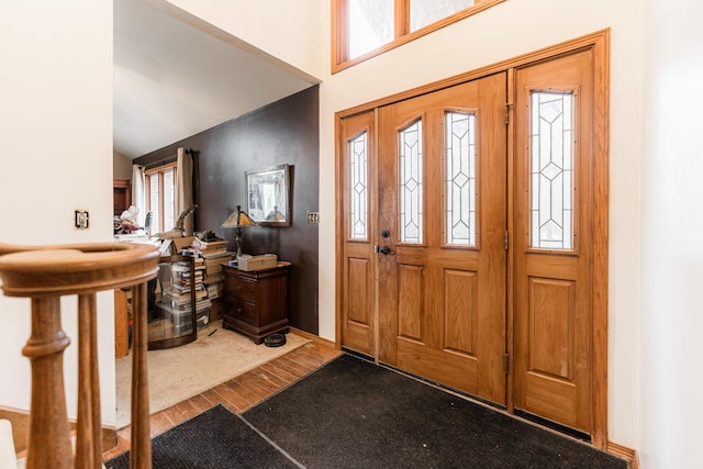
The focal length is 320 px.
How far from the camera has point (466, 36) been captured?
206 centimetres

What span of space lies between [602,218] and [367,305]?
5.45 feet

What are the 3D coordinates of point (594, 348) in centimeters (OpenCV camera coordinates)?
(125, 59, 164)

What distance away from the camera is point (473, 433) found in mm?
1737

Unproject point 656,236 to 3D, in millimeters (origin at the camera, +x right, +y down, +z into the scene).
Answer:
(1154, 8, 1205)

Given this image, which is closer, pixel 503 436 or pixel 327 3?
pixel 503 436

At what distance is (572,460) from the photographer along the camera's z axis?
1.55 metres

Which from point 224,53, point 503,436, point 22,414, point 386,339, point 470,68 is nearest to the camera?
point 22,414

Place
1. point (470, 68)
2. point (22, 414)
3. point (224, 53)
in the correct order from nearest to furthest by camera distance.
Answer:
point (22, 414) < point (470, 68) < point (224, 53)

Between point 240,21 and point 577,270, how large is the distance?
2685 mm

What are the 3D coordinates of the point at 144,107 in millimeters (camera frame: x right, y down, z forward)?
(-2996, -1844, 4605)

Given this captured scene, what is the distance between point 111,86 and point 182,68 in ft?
6.98

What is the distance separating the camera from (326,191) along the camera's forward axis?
288 cm

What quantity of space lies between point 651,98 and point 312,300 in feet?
8.70

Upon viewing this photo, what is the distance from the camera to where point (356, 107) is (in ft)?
8.60

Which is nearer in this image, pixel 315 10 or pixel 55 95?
pixel 55 95

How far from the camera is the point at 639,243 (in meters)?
1.54

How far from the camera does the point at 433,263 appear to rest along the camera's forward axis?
2.23 m

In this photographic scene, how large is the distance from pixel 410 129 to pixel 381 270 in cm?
109

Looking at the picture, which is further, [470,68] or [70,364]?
[470,68]

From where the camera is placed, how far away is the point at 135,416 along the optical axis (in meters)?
0.57

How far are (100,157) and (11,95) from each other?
14.5 inches

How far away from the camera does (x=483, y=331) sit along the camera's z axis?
2.02 m
